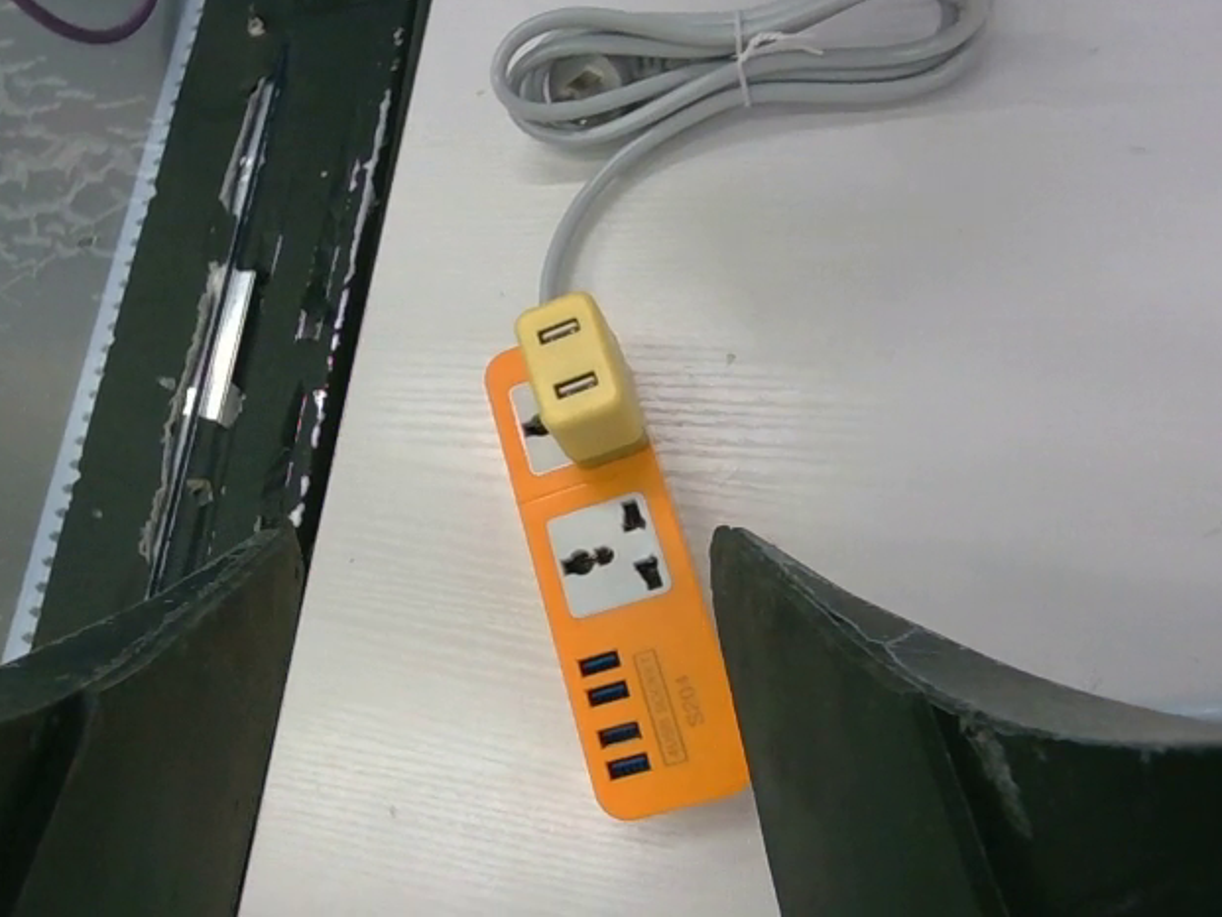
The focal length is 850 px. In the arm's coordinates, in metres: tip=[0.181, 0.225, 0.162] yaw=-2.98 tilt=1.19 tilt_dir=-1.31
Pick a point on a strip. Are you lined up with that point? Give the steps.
Strip: pixel (626, 624)
Going straight down, the gripper lands at: (600, 611)
Error right in the image ≈ 0.008 m
Error up in the image ≈ -0.004 m
Image right, in the arm's axes = (cos(yaw), sin(yaw)) = (cos(-2.98), sin(-2.98)) = (-0.987, -0.161)
Image up, in the arm's axes = (-sin(yaw), cos(yaw)) = (0.161, -0.987)
Move = error right × image right + error up × image up = 0.008 × (-0.987, -0.161) + (-0.004) × (0.161, -0.987) = (-0.009, 0.003) m
Goal = tip + move = (0.181, 0.225) + (-0.009, 0.003) = (0.172, 0.228) m
Length of the move = √((-0.009)² + 0.003²) = 0.009 m
Lined up (within 0.02 m)? 0.009 < 0.02, so yes
